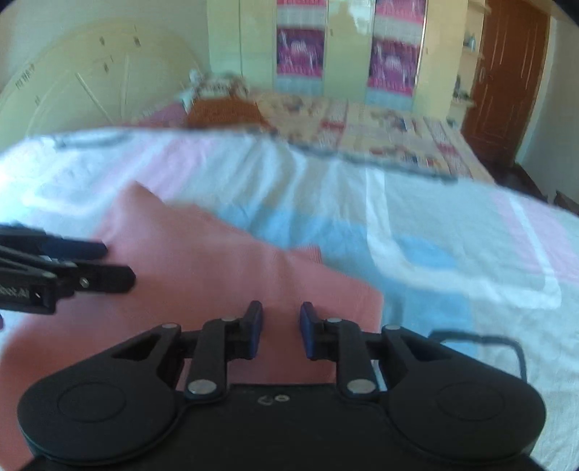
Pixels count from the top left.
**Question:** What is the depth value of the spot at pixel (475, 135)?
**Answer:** about 219 centimetres

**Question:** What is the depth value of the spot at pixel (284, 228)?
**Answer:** about 25 centimetres

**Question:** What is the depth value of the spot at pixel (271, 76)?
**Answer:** about 196 centimetres

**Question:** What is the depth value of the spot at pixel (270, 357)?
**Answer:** about 14 centimetres

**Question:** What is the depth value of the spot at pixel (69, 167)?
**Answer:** about 36 centimetres

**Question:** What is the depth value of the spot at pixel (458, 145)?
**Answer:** about 119 centimetres

